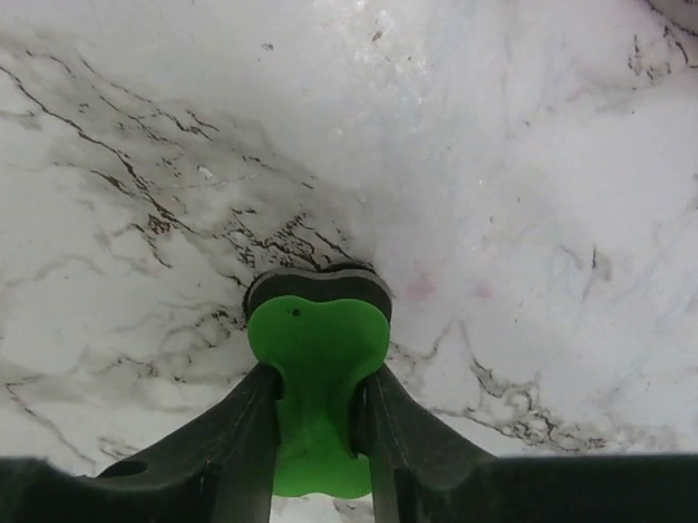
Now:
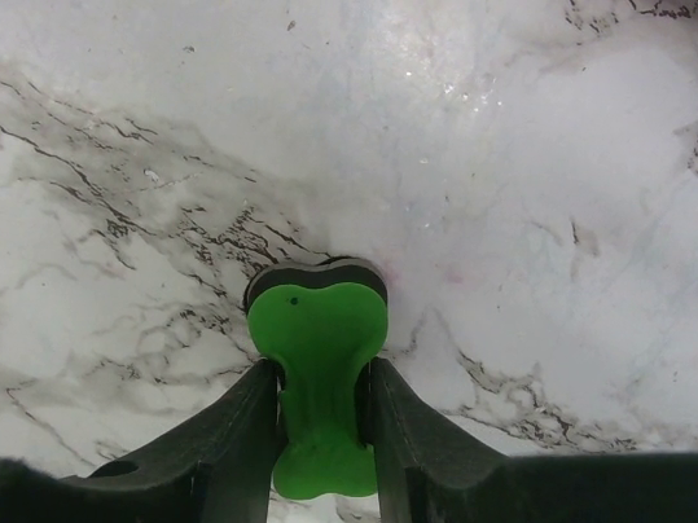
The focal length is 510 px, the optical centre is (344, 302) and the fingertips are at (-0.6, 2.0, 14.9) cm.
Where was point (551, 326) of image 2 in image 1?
[557, 340]
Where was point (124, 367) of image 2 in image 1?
[143, 364]
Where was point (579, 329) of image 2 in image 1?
[580, 343]
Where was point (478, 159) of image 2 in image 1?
[526, 186]
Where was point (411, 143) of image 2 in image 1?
[469, 164]
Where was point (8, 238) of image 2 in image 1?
[32, 226]
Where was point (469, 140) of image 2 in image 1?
[522, 167]
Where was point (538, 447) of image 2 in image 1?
[523, 445]
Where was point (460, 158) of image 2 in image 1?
[510, 183]
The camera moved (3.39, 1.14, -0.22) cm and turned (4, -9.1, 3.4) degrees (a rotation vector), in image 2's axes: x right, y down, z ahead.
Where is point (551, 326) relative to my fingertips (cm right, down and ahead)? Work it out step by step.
Same point in image 1: (557, 340)
Lens distortion: small
Without the rotation = (557, 340) rotated by (-4, 9.1, -3.4) degrees = (665, 364)
Parallax in x = 665 - 551 = 114 px
Pixels from centre = 665 - 344 = 321 px
Depth = (focal length × move right - pixels from centre × move ahead) / parallax = (510 × 3.39 - 321 × (-0.22)) / 114 = (1728.9 - (-70.62)) / 114 = 1799.52 / 114 = 15.8 cm
Right of the camera = (x - centre x) × depth / focal length = (551 - 344) × 15.8 / 510 = 6.4 cm
Down from the camera = (y - centre y) × depth / focal length = (326 - 302) × 15.8 / 510 = 0.7 cm
From the fingertips = (right, down, depth) - fingertips = (6.4, 0.7, 15.8) - (-0.6, 2.0, 14.9) = (7.0, -1.3, 0.9) cm
Between the fingers? no
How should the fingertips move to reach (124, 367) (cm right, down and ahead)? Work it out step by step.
Same point in image 1: (143, 364)
Lens distortion: small
Without the rotation = (143, 364) rotated by (-4, 9.1, -3.4) degrees = (235, 406)
Parallax in x = 235 - 124 = 111 px
Pixels from centre = 235 - 344 = -109 px
Depth = (focal length × move right - pixels from centre × move ahead) / parallax = (510 × 3.39 - (-109) × (-0.22)) / 111 = (1728.9 - 23.98) / 111 = 1704.92 / 111 = 15.4 cm
Right of the camera = (x - centre x) × depth / focal length = (124 - 344) × 15.4 / 510 = -6.6 cm
Down from the camera = (y - centre y) × depth / focal length = (367 - 302) × 15.4 / 510 = 2.0 cm
From the fingertips = (right, down, depth) - fingertips = (-6.6, 2.0, 15.4) - (-0.6, 2.0, 14.9) = (-6.0, 0.0, 0.5) cm
Between the fingers? no
